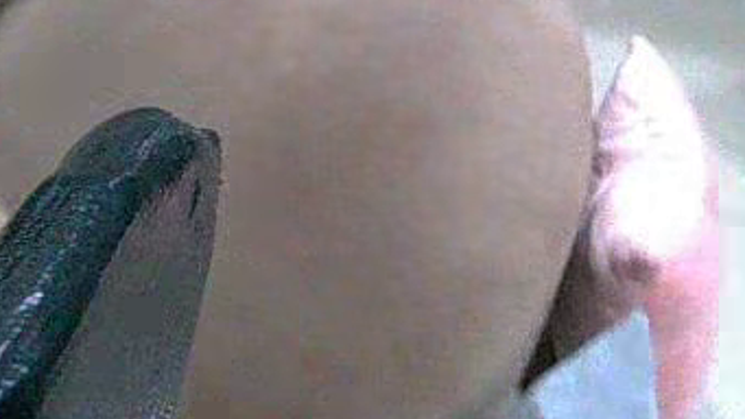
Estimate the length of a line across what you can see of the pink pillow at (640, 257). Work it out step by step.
Actual size ≈ 11.1 cm
Edge pixels: (577, 243), (720, 275)
Apparent size = √((720 - 577)² + (275 - 243)²) = 147 px
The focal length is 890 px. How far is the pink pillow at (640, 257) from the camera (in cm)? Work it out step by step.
Distance = focal length × actual size / apparent size = 890 × 11.1 / 147 = 67.2 cm
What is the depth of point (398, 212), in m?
0.56
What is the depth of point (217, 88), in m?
0.64
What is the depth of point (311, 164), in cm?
58.3
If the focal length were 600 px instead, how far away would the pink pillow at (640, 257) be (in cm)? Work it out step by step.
Distance = focal length × actual size / apparent size = 600 × 11.1 / 147 = 45.3 cm
